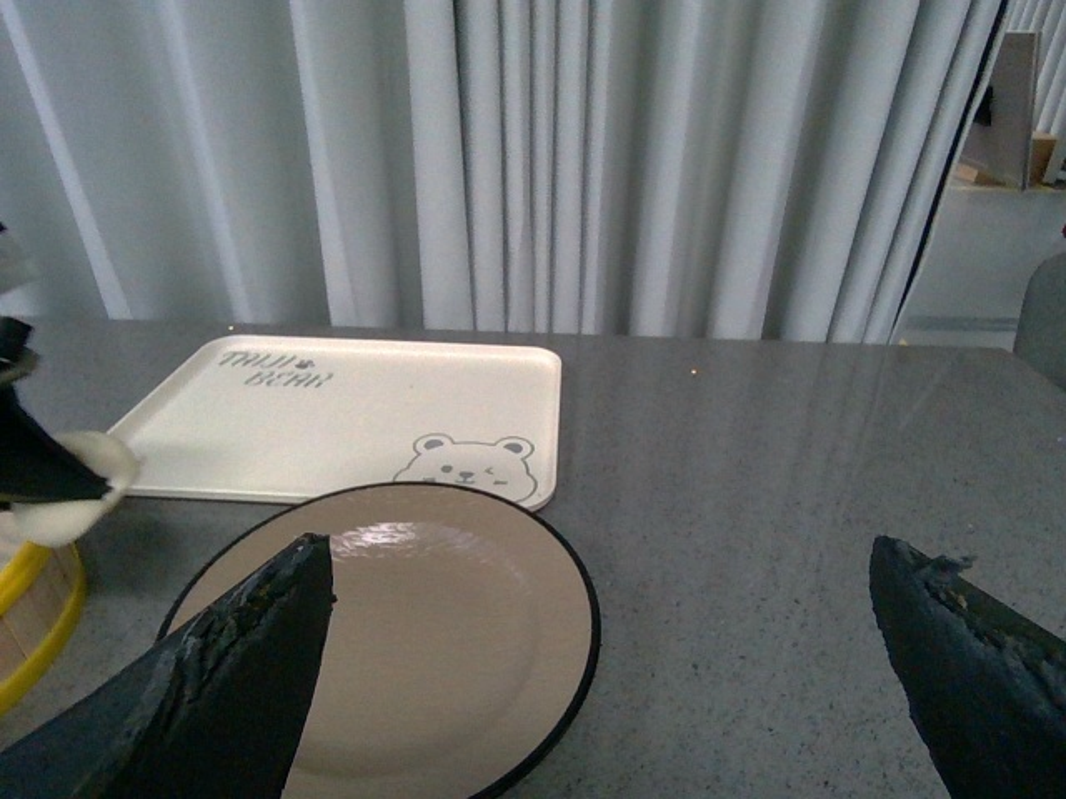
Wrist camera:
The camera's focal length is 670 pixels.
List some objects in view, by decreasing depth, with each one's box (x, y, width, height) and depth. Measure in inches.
white rectangular tray: [112, 336, 449, 173], 23.0 in
beige plate: [163, 484, 437, 315], 14.4 in
yellow round container: [0, 543, 87, 171], 14.0 in

